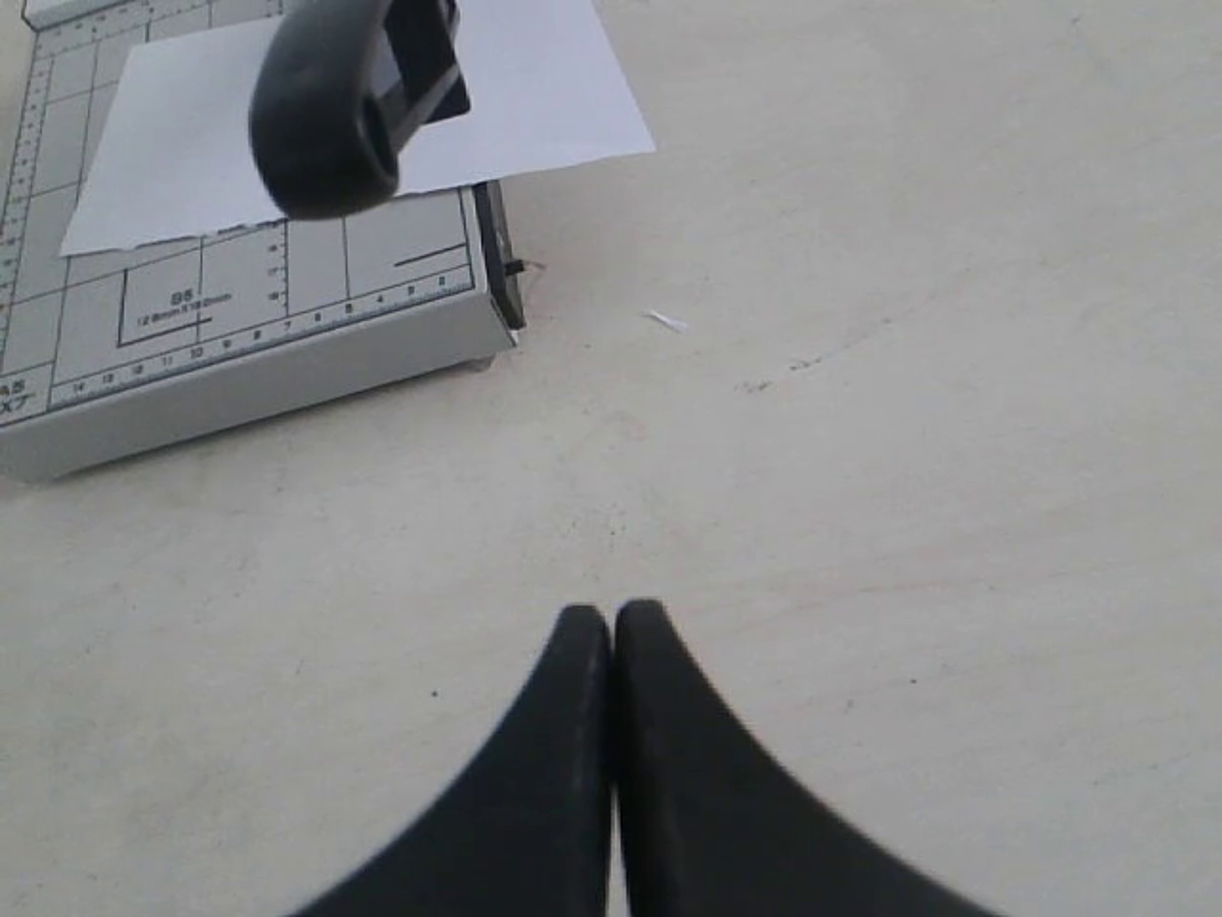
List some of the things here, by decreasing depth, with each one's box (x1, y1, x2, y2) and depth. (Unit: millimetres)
- white paper sheet: [61, 0, 655, 256], 323 mm
- black curved object: [250, 0, 470, 220], 137 mm

